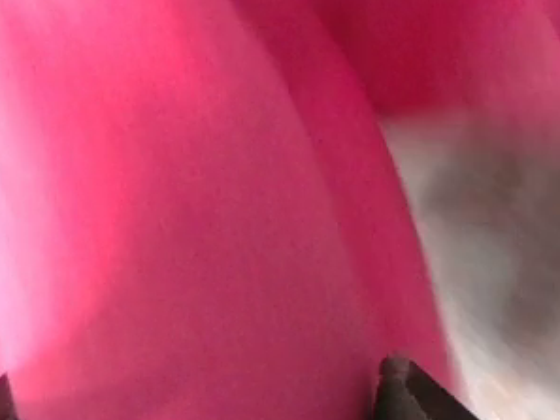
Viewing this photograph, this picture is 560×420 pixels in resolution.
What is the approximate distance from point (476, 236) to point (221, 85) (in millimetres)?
67

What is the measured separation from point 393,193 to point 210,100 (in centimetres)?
3.6

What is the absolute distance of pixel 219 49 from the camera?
84 mm

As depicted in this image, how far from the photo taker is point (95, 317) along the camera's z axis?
0.08 metres

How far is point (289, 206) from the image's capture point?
8.7 centimetres

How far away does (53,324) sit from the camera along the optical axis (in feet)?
0.26

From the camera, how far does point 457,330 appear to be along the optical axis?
0.14 metres

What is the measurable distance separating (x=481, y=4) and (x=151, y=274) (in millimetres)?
69

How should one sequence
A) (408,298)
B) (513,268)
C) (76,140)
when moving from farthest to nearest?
(513,268) → (408,298) → (76,140)

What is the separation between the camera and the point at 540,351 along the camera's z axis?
122 millimetres

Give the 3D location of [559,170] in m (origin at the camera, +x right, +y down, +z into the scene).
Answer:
(0.042, -0.006, 0.116)

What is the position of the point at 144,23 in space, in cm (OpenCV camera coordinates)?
(-1.5, -2.1, 8.1)

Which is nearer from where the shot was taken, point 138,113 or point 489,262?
point 138,113

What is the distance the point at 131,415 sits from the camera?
0.08m

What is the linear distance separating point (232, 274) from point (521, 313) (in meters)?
0.06

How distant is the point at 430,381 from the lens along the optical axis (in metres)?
0.09

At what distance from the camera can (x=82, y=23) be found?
0.266 feet

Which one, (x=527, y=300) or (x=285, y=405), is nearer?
(x=285, y=405)

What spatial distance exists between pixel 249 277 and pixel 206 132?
1.7cm

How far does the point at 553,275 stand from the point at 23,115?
0.270 ft

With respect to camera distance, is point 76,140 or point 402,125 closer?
point 76,140

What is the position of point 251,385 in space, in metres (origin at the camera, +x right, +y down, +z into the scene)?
(-0.003, 0.019, 0.083)

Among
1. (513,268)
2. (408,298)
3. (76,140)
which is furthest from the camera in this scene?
(513,268)
